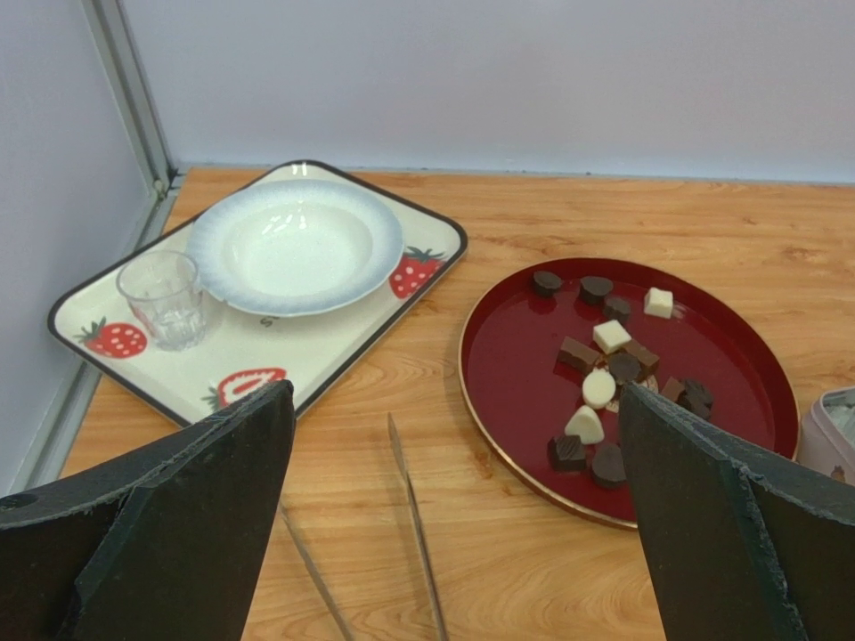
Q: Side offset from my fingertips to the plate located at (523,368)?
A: 59 millimeters right.
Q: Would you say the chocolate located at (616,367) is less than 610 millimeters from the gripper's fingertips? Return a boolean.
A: True
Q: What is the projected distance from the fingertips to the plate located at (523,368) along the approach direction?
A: Approximately 234 millimeters.
